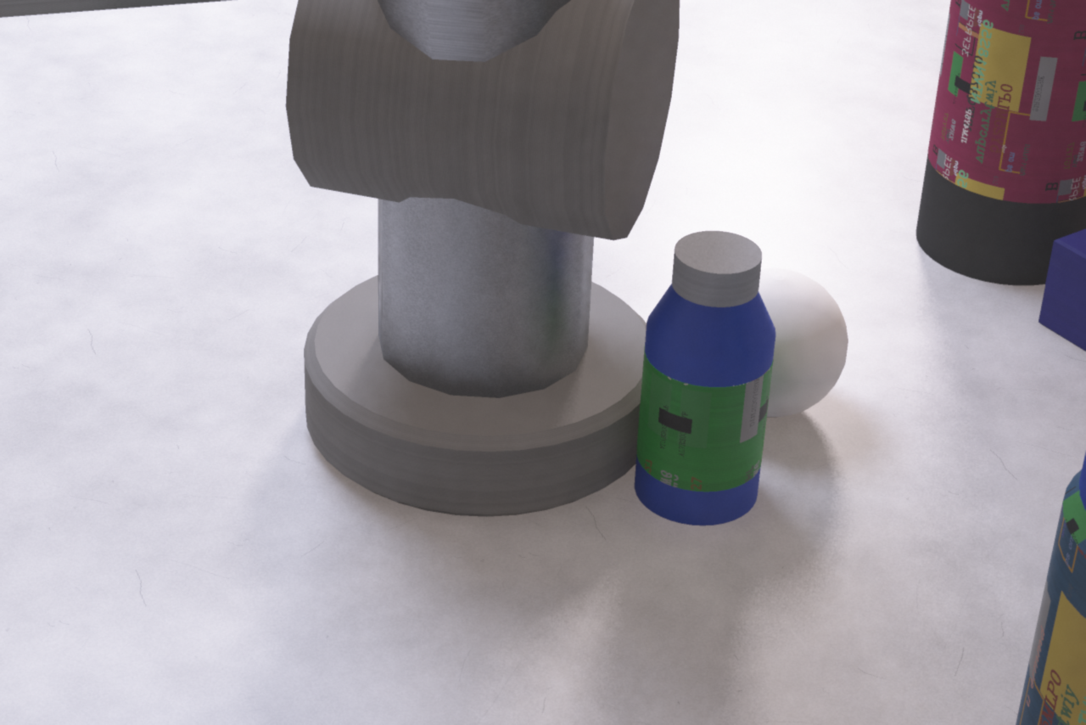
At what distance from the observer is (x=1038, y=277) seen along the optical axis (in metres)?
0.90

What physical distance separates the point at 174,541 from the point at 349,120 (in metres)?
0.16

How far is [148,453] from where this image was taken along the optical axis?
0.77 metres

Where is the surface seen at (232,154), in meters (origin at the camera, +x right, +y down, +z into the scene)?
(-0.144, -0.097, 0.979)

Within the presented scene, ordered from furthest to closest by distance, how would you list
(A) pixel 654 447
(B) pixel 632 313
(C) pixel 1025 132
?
(C) pixel 1025 132, (B) pixel 632 313, (A) pixel 654 447

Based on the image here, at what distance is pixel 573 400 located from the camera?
751 mm

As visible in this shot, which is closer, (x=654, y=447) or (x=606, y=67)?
(x=606, y=67)

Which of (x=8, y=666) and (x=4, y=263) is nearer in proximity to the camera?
(x=8, y=666)

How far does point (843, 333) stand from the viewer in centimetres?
78.9

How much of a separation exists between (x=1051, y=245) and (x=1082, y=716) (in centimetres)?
37.3

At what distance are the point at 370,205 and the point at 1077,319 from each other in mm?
312

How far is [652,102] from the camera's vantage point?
729mm

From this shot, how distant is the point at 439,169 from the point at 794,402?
17.6 cm

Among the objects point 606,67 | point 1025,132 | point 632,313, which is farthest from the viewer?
point 1025,132

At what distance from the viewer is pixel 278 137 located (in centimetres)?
99.6

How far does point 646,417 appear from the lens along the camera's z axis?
740 mm

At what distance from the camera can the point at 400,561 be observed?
0.72 meters

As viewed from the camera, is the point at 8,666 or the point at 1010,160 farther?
the point at 1010,160

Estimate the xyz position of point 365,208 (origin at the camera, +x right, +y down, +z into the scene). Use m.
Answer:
(-0.079, -0.069, 0.939)

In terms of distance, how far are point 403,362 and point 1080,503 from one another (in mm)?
282

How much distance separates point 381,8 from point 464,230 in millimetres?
81

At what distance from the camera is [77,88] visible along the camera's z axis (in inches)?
40.62

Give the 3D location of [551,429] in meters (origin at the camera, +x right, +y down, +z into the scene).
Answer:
(0.003, 0.024, 0.735)
